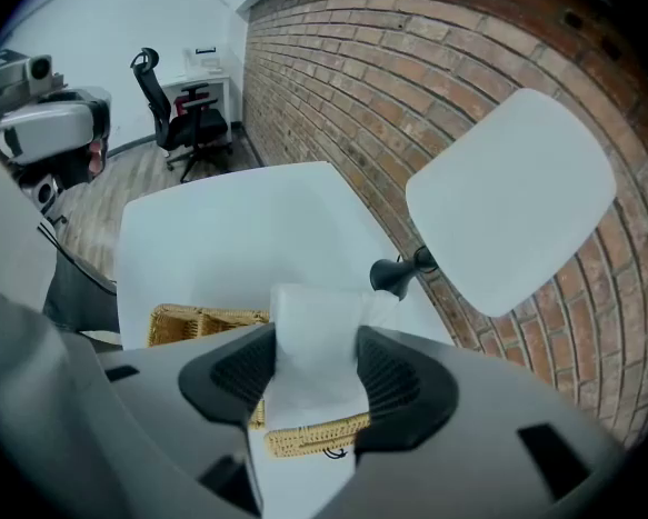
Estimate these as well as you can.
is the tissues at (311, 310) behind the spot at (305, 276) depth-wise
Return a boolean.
false
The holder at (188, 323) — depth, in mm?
215 millimetres, roughly.
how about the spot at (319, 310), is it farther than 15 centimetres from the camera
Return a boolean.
false
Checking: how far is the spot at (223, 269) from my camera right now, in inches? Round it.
Close to 11 inches.
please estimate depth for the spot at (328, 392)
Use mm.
It's 98 millimetres away.
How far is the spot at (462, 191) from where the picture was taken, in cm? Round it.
It's 11 centimetres away.
